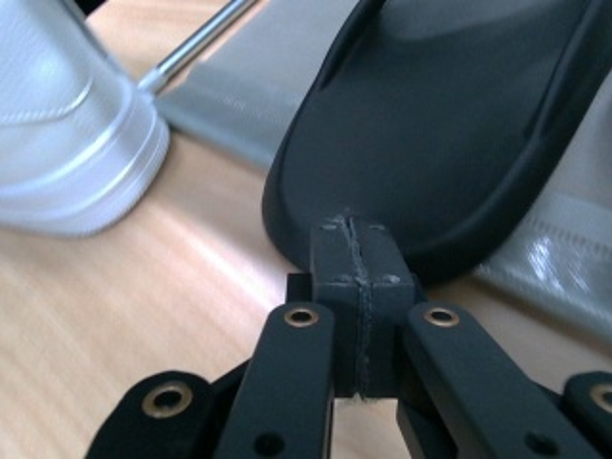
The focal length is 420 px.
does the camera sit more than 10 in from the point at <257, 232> no
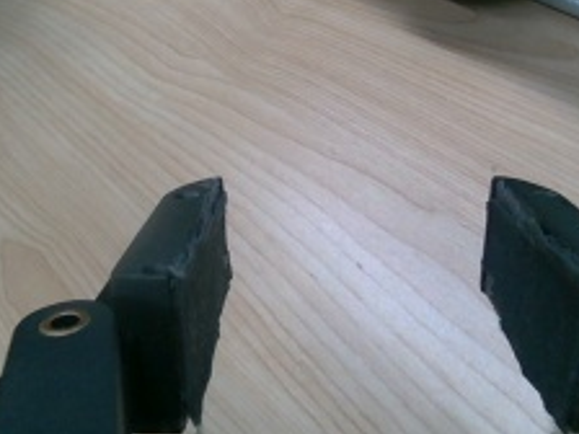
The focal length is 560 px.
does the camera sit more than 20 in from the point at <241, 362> no
